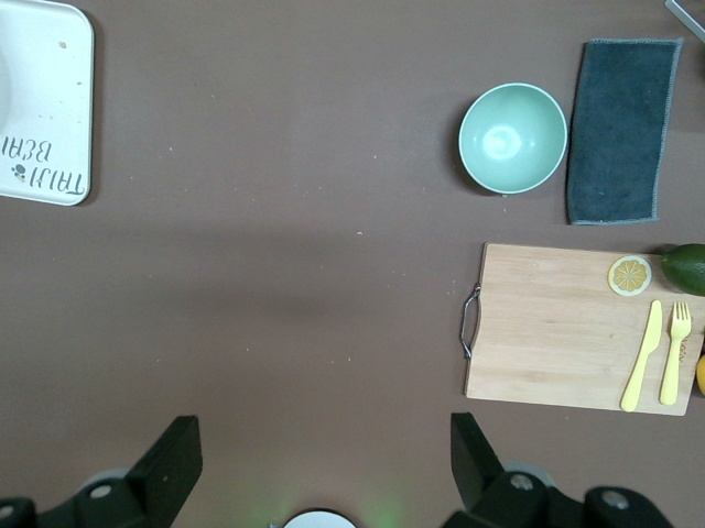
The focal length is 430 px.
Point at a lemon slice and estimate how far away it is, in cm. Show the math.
Position in the image: (630, 272)
Endpoints: (608, 275), (651, 275)
Size in pixels = 651 − 608 = 43 px
Actual size ≈ 5.9 cm
Distance = focal length × actual size ÷ size in pixels = 430 × 5.9 ÷ 43 = 59.0 cm
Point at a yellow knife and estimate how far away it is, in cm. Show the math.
Position in the image: (652, 336)
Endpoints: (627, 410), (660, 305)
Size in pixels = √((660 − 627)² + (410 − 305)²) = 110 px
Actual size ≈ 16.3 cm
Distance = focal length × actual size ÷ size in pixels = 430 × 16.3 ÷ 110 = 63.7 cm
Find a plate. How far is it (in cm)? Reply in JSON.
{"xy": [45, 35], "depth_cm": 57.8}
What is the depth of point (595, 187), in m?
0.578
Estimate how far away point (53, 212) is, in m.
0.623
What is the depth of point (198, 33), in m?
0.568
